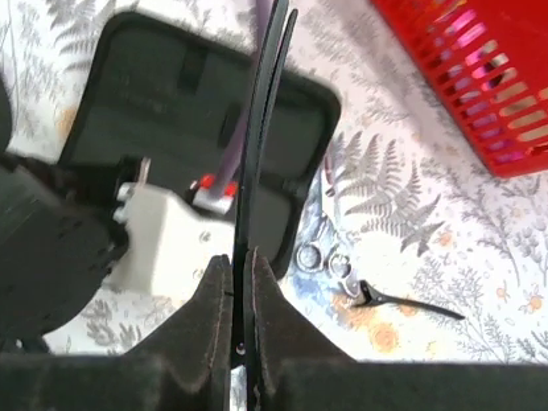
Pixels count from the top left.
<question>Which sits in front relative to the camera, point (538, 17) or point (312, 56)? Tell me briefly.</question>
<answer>Point (538, 17) is closer.</answer>
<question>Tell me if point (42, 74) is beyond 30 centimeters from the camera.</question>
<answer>Yes.</answer>
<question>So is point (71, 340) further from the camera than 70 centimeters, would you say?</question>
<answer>No.</answer>
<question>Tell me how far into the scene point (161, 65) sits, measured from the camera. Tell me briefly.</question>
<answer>Estimated at 47.2 centimeters.</answer>
